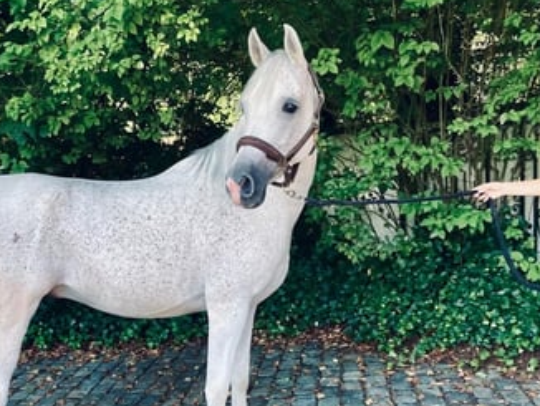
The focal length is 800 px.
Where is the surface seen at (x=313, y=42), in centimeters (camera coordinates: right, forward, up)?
(35, 707, 133)

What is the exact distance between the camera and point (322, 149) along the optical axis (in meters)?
7.23

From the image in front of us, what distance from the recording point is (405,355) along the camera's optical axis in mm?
7139

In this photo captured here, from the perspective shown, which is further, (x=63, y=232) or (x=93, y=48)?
(x=93, y=48)

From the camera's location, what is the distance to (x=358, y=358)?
7.14m

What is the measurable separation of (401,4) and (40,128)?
3250 mm

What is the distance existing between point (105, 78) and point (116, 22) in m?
0.99

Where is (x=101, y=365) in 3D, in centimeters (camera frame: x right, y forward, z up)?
(-156, 723, -150)

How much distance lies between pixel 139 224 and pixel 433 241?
379 centimetres

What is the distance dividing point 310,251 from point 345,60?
6.35ft

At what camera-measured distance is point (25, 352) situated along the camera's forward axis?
305 inches

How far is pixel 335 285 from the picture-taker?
26.3ft

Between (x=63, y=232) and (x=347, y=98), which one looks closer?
(x=63, y=232)

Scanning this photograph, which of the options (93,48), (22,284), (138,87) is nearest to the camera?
(22,284)

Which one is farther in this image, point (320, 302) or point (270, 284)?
point (320, 302)

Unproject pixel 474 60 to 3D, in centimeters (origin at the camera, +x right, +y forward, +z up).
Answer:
(172, 723, 118)

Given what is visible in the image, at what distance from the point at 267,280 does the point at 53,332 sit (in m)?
4.19

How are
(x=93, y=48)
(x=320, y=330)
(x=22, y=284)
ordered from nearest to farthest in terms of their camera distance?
(x=22, y=284) < (x=93, y=48) < (x=320, y=330)

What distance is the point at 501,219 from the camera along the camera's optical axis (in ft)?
22.9

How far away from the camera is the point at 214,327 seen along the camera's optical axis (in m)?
4.30

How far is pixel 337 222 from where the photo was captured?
285 inches

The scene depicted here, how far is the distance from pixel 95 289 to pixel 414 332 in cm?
398

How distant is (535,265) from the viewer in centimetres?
661
